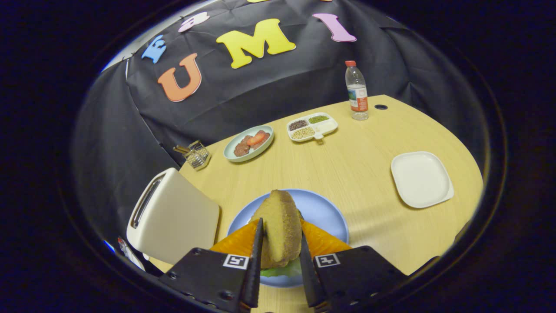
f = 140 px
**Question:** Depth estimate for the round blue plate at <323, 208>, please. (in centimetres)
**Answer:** 20.9 centimetres.

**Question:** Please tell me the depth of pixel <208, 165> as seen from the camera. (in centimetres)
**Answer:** 51.5 centimetres.

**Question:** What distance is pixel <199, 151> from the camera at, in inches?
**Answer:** 19.5 inches.

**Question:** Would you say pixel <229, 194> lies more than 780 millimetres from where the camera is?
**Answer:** No.

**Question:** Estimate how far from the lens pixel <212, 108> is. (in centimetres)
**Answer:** 65.5 centimetres.

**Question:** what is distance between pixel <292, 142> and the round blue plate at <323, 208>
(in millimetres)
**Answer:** 275 millimetres.

